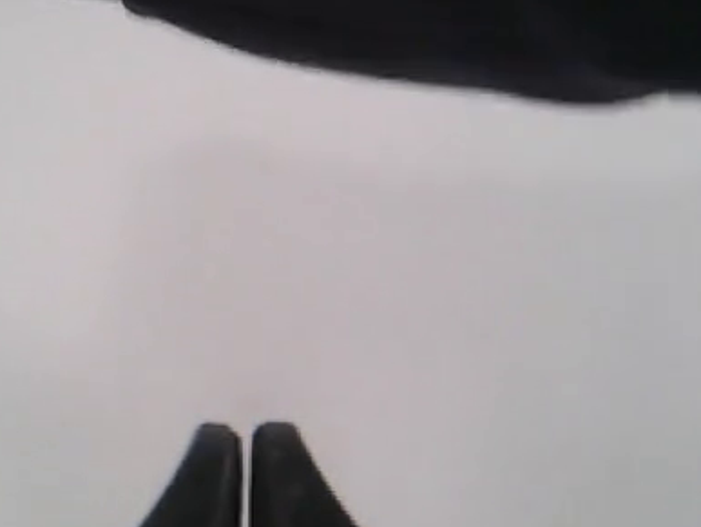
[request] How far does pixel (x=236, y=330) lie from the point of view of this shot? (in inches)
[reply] 27.0 inches
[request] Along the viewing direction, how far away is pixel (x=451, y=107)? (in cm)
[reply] 68.5 centimeters
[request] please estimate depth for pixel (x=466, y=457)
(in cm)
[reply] 68.2 centimeters
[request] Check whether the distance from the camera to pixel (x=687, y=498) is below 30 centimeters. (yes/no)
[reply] no
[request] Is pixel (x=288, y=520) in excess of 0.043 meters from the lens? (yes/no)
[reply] yes
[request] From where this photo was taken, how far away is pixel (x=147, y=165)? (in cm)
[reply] 69.0 centimeters
